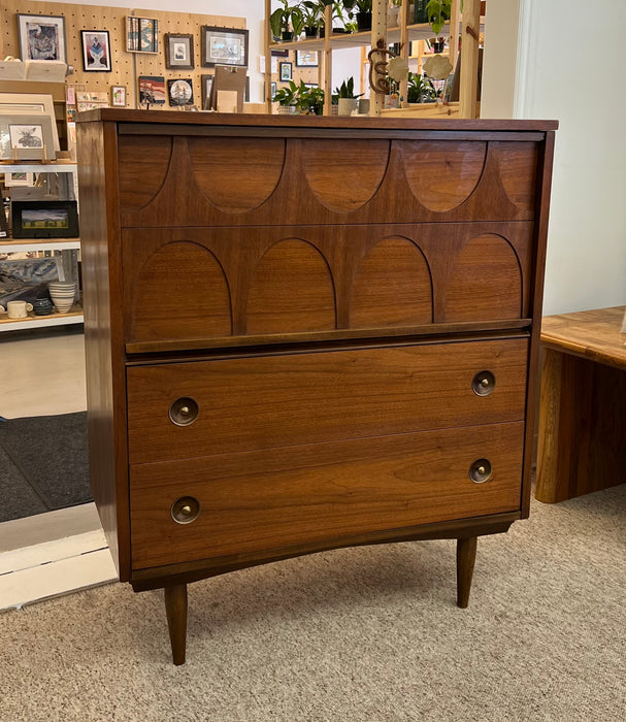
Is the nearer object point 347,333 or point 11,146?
point 347,333

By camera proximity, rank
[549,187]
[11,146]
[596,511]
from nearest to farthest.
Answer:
[549,187] < [596,511] < [11,146]

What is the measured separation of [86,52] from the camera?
7637mm

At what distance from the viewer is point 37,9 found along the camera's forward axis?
24.1 feet

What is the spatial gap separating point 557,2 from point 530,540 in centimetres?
167

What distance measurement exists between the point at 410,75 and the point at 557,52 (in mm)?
1424

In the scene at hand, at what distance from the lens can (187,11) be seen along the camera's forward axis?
26.6 ft

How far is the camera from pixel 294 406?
65.9 inches

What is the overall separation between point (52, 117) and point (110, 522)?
4.09 meters

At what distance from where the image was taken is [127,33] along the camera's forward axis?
7.76m

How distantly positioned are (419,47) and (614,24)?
5.31 m

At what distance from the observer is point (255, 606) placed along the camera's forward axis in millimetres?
2033

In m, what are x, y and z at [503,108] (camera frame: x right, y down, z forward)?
(0.61, -0.80, 2.61)

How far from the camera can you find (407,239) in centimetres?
171

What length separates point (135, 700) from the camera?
167 centimetres

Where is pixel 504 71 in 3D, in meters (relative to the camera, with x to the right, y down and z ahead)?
(0.61, -0.92, 2.59)

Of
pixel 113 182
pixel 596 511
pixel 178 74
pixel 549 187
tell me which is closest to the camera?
pixel 113 182

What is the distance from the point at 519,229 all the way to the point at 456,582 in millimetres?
954

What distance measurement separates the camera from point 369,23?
4.97 metres

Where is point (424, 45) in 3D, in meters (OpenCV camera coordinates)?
(1.03, -2.92, 7.58)

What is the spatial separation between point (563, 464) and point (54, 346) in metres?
3.28

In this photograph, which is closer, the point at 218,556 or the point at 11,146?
the point at 218,556

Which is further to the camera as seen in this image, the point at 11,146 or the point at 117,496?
the point at 11,146
